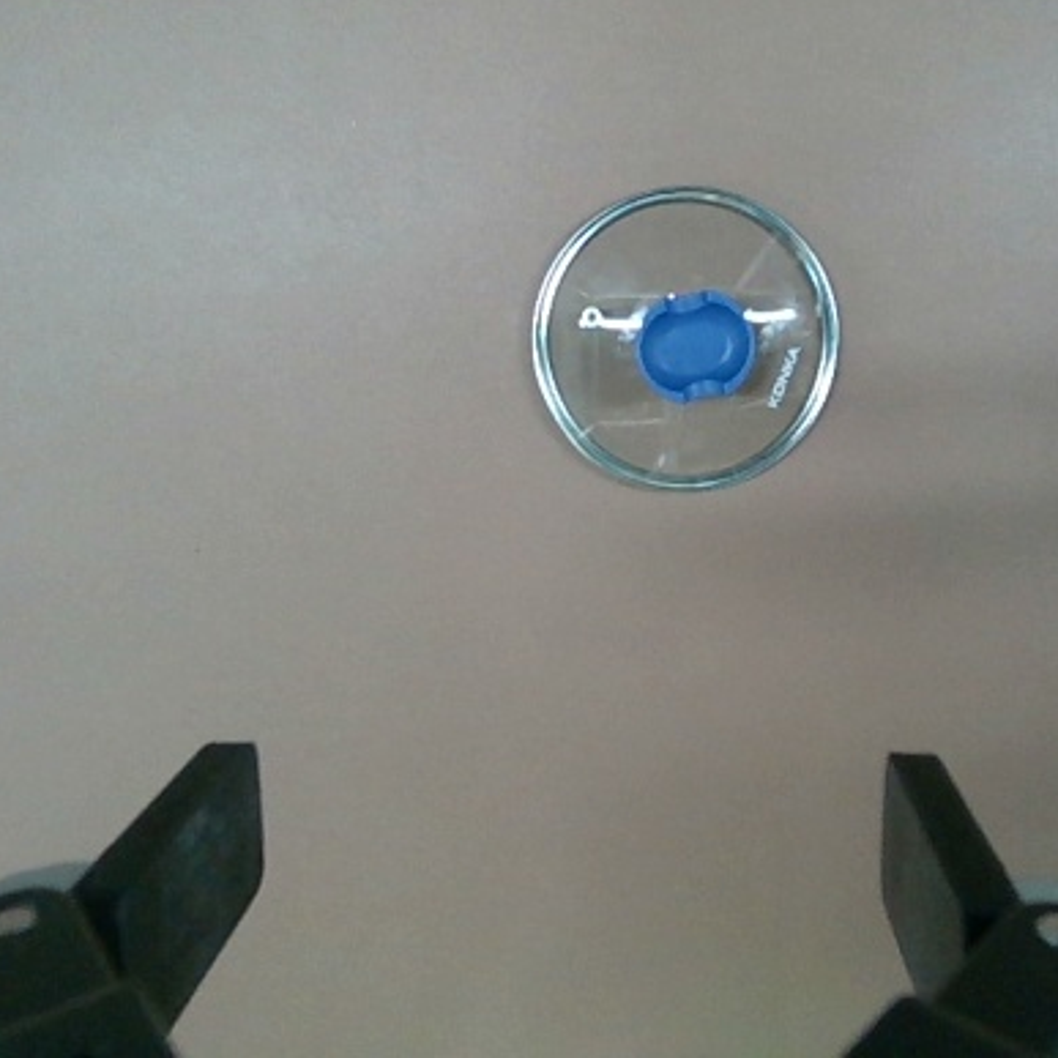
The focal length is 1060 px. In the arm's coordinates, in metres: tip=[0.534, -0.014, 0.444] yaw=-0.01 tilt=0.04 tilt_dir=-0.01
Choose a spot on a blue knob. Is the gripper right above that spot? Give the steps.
Blue knob: pixel (695, 340)
Where the gripper would land: (592, 454)
Offset right in the image ≈ 0.055 m
Offset up in the image ≈ 0.066 m
Image right, in the arm's axes = (cos(yaw), sin(yaw)) = (cos(-0.01), sin(-0.01)) = (1.000, -0.010)
Image up, in the arm's axes = (-sin(yaw), cos(yaw)) = (0.010, 1.000)
Move = offset right × image right + offset up × image up = 0.055 × (1.000, -0.010) + 0.066 × (0.010, 1.000) = (0.056, 0.065) m
Goal = tip + move = (0.534, -0.014) + (0.056, 0.065) = (0.590, 0.051) m
Length of the move = √(0.056² + 0.065²) = 0.086 m
Lined up (within 0.02 m)? 0.086 ≥ 0.02, so no
